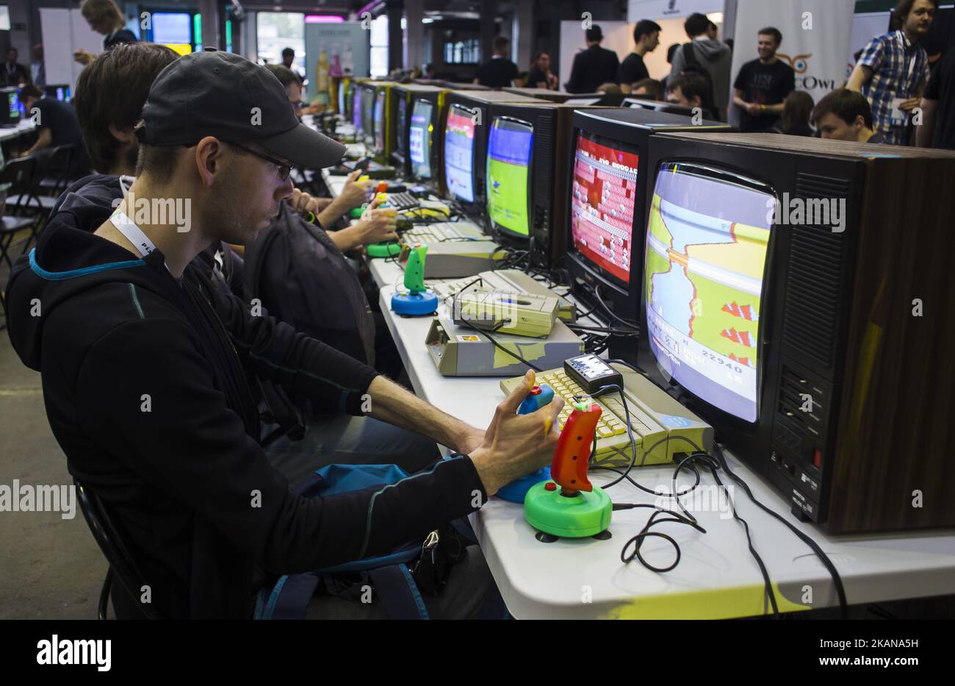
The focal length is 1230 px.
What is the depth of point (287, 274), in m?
2.326
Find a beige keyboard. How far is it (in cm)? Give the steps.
Pixel: (646, 420)
Opposite edges: (505, 379), (710, 446)
Apparent size = √((710 - 505)² + (446 - 379)²) = 216 px
Physical size ≈ 29.6 cm
Distance = focal length × physical size / apparent size = 1230 × 29.6 / 216 = 168.6 cm
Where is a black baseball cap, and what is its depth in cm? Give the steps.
Pixel: (230, 109)
Opposite edges: (150, 88), (343, 145)
Apparent size = √((343 - 150)² + (145 - 88)²) = 201 px
Physical size ≈ 24.8 cm
Distance = focal length × physical size / apparent size = 1230 × 24.8 / 201 = 151.8 cm
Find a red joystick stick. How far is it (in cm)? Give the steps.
Pixel: (573, 484)
Opposite edges: (563, 536), (583, 401)
Apparent size = √((583 - 563)² + (536 - 401)²) = 136 px
Physical size ≈ 16.3 cm
Distance = focal length × physical size / apparent size = 1230 × 16.3 / 136 = 147.4 cm
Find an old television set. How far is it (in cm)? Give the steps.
Pixel: (612, 200)
Opposite edges: (612, 353), (624, 108)
Apparent size = √((624 - 612)² + (353 - 108)²) = 245 px
Physical size ≈ 43.0 cm
Distance = focal length × physical size / apparent size = 1230 × 43.0 / 245 = 215.9 cm
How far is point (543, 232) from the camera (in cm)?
260.6
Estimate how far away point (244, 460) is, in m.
1.419
